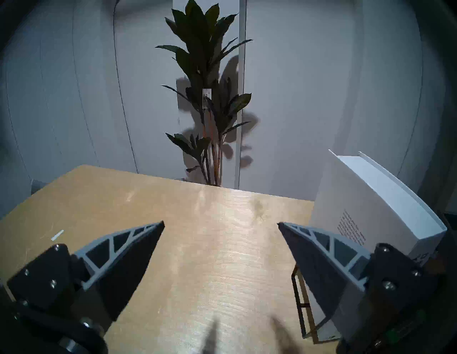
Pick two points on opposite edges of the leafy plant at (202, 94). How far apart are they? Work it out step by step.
True span: about 102.1 cm
Edges: (201, 172), (204, 13)
Apparent span = sqrt((204 - 201)^2 + (172 - 13)^2) = 159 px
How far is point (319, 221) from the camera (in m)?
0.237
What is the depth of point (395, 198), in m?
0.122
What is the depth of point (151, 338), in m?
0.224
